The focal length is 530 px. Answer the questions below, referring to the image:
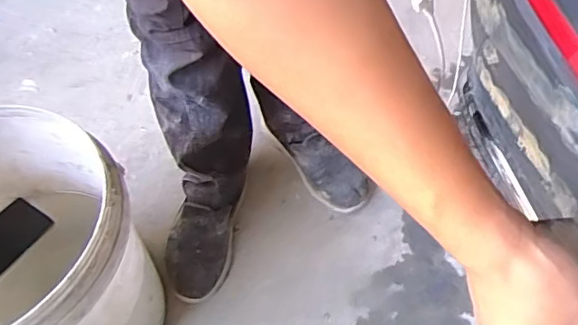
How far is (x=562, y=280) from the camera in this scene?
0.29 metres

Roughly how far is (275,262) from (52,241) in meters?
0.34

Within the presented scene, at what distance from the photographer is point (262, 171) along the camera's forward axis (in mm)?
1001

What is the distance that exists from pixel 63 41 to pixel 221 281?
0.70 m

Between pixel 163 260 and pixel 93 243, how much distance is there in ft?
1.07

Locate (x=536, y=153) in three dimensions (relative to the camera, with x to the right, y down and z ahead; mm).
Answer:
(214, -8, 456)

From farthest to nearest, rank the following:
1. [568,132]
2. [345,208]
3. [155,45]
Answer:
[345,208]
[155,45]
[568,132]

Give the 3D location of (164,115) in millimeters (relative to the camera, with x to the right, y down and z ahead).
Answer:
(-185, -70, 790)

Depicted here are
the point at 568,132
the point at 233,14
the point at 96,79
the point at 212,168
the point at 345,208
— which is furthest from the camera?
the point at 96,79

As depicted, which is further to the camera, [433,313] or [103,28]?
[103,28]

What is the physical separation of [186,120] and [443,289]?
483 millimetres

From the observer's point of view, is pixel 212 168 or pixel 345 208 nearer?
pixel 212 168

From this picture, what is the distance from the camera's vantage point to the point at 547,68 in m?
0.41

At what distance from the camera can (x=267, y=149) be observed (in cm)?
100.8

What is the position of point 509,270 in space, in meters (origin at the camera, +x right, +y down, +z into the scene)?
(0.121, 0.059, 0.290)

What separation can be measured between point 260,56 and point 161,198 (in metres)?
0.73

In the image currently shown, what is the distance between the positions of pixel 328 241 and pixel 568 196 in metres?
0.52

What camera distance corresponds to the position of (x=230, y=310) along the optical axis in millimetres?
847

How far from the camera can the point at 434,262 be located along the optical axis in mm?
878

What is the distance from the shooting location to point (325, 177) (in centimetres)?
92.1

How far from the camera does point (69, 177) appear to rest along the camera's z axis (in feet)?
2.45

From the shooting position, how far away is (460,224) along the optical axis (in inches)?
11.12

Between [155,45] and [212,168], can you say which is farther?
[212,168]
